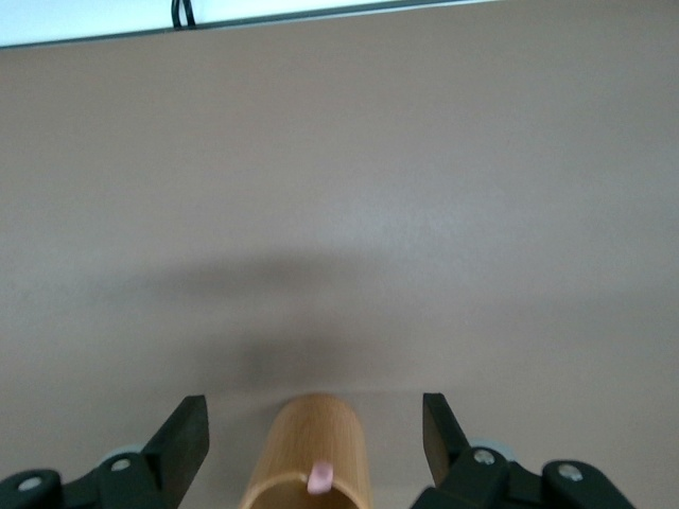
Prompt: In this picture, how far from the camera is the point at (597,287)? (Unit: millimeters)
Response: Looks like 348 millimeters.

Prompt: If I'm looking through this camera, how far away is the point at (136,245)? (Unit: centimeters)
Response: Its depth is about 35.3 centimeters.

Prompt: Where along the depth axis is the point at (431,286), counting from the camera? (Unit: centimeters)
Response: 35.0 centimeters.

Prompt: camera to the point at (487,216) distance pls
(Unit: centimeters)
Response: The point at (487,216) sits about 34.8 centimeters away.

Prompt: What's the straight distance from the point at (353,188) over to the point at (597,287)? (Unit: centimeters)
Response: Estimated: 22.5 centimeters.

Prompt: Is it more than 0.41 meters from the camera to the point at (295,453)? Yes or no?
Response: No.

